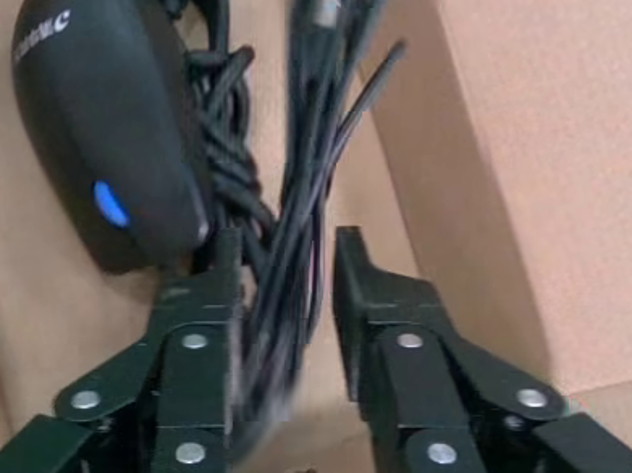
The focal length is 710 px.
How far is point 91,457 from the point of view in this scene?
0.090 meters

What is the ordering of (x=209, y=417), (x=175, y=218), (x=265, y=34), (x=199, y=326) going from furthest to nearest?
(x=265, y=34)
(x=175, y=218)
(x=199, y=326)
(x=209, y=417)

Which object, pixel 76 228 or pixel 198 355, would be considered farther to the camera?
pixel 76 228

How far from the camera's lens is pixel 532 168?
22.0cm

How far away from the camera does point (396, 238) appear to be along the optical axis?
0.898ft

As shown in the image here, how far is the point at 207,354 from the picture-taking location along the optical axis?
10.4cm

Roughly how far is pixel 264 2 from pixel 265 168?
6.6cm

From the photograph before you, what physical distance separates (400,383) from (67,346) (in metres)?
0.167

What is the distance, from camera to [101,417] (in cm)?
9.2

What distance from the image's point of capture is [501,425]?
0.098 meters

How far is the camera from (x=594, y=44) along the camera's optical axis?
22.3cm

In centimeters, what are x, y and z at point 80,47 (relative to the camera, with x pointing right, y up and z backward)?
(-6.9, 5.5, -20.0)

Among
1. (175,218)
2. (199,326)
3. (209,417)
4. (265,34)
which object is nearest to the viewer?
(209,417)

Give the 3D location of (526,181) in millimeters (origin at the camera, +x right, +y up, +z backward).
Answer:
(63, 16, -220)

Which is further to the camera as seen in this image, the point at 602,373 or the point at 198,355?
the point at 602,373

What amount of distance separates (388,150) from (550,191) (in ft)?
0.229

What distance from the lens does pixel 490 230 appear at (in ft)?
0.750

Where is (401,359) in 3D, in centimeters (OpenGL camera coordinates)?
(1.2, -1.8, -10.5)

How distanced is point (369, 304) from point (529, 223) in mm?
113

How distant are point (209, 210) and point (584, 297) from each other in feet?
0.376

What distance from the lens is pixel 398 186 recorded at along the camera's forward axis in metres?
0.272

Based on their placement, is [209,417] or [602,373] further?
[602,373]

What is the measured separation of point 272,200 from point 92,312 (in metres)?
0.076
